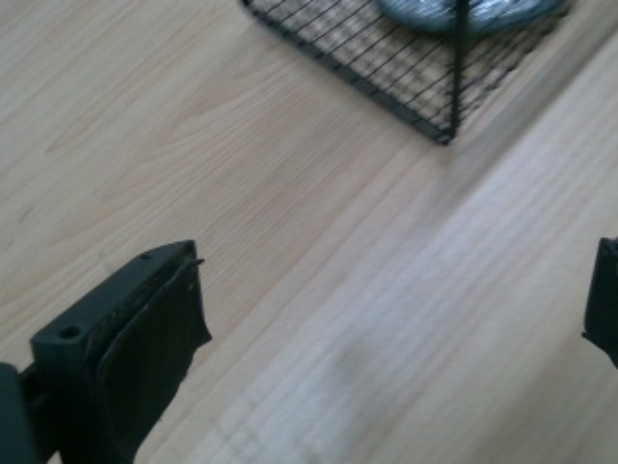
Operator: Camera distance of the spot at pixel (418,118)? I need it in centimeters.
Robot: 19.1 cm.
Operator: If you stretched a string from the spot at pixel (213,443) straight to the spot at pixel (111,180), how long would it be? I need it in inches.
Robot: Close to 5.7 in.
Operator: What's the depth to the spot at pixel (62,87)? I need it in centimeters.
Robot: Its depth is about 27.4 cm.
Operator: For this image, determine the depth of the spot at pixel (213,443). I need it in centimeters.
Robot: It's about 17.0 cm away.
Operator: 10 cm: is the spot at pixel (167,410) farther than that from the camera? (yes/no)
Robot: yes
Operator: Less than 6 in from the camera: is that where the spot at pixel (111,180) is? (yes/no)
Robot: no
